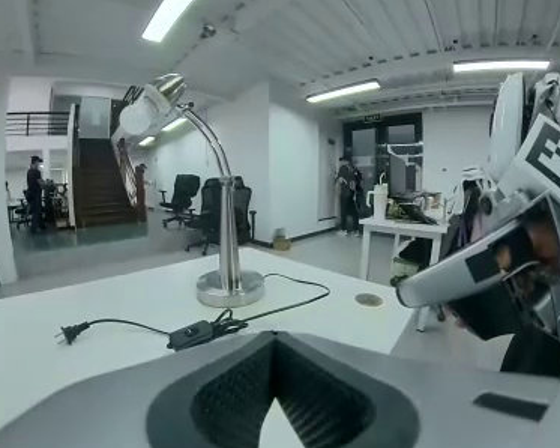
<question>Of the lamp at [230, 233] and the inline switch at [194, 336], is the latter farther from the camera? Reply YES or NO.</question>
<answer>NO</answer>
<question>Measure the lamp at [230, 233] to the spot at pixel [376, 24], straight line.</question>
<answer>291.6 cm</answer>
<question>Which is closest to the camera between the spot at pixel [192, 206] and the plug at [68, 331]?</question>
<answer>the plug at [68, 331]</answer>
<question>Give me the depth of the spot at pixel [376, 24].</question>
<answer>193.2 cm</answer>
<question>Of the two, the spot at pixel [289, 142] and the spot at pixel [75, 328], which is closest to the camera?</question>
<answer>the spot at pixel [75, 328]</answer>
<question>How far is the plug at [68, 331] located from the inline switch at [194, 336]?</question>
<answer>21.0 cm</answer>
<question>Give me the depth of the spot at pixel [140, 107].</question>
<answer>29.9 cm</answer>
<question>does the camera sit more than 200 cm from the spot at pixel [120, 148]
Reply YES or NO.</question>
<answer>YES</answer>
